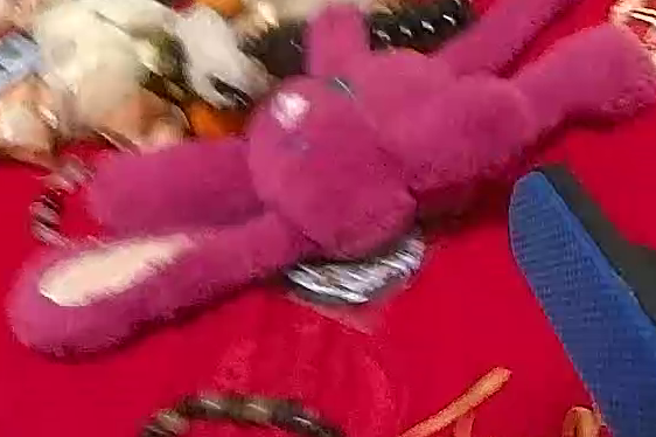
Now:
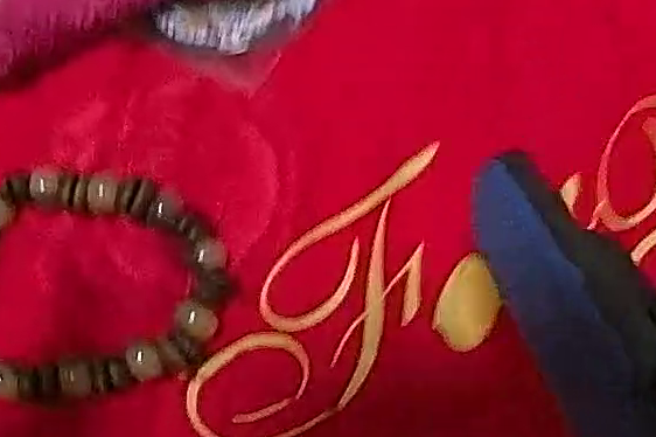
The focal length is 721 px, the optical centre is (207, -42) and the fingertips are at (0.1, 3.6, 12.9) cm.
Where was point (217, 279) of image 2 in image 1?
out of view
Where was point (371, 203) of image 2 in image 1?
[459, 411]
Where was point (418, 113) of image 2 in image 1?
[494, 343]
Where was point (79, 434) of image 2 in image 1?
out of view
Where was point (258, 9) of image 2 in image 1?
[374, 268]
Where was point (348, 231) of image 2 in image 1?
[443, 432]
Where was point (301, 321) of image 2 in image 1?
out of view
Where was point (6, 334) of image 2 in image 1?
out of view
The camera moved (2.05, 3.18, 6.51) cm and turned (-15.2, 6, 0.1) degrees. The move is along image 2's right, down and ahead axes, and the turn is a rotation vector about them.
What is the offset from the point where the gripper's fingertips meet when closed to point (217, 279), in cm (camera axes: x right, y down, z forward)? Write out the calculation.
In image 1: out of view, so can't triangulate
Estimated depth ≈ 15.3 cm
Right of the camera ≈ 0.2 cm
Down from the camera ≈ 7.3 cm
Offset = (right, down, depth) - fingertips = (0.2, 7.3, 15.3) - (0.1, 3.6, 12.9) = (0.1, 3.7, 2.4) cm
Between the fingers? no
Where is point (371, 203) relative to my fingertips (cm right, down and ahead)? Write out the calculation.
In image 1: (459, 411)
Lens distortion: too large to triangulate
Estimated depth ≈ 16.1 cm
Right of the camera ≈ 3.9 cm
Down from the camera ≈ 5.8 cm
Offset = (right, down, depth) - fingertips = (3.9, 5.8, 16.1) - (0.1, 3.6, 12.9) = (3.8, 2.2, 3.2) cm
Between the fingers? no
